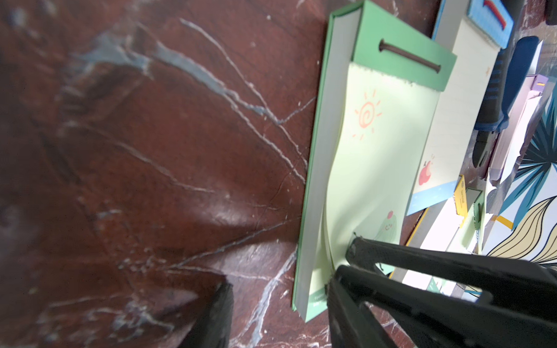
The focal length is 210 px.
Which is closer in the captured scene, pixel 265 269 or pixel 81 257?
pixel 81 257

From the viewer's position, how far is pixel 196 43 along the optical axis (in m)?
0.06

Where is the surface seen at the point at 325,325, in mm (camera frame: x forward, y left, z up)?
(162, -36, -109)

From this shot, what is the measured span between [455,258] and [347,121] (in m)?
0.08

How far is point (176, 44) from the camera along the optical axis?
0.06 meters

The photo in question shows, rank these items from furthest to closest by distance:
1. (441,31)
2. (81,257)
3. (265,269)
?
1. (441,31)
2. (265,269)
3. (81,257)

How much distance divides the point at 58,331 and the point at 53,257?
24mm

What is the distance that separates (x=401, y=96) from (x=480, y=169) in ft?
1.03

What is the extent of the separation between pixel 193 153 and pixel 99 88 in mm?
29

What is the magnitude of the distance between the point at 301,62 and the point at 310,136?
0.03 m

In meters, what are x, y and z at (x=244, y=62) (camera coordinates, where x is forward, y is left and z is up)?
(0.073, 0.012, 0.037)

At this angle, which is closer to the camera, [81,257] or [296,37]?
[81,257]

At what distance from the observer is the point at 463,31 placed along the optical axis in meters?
0.13

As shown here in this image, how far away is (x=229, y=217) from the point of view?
87 mm

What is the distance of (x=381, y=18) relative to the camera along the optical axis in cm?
8.0

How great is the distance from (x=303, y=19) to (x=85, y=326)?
0.13 meters

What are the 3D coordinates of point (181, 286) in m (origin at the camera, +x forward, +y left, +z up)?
(0.083, 0.038, -0.041)

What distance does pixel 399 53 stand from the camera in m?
0.09

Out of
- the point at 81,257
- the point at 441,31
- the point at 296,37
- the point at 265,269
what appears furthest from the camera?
the point at 441,31

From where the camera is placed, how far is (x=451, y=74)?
13.5 centimetres

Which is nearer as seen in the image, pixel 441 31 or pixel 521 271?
pixel 521 271

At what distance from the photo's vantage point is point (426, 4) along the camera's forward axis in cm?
12.6

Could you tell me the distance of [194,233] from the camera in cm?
8.0
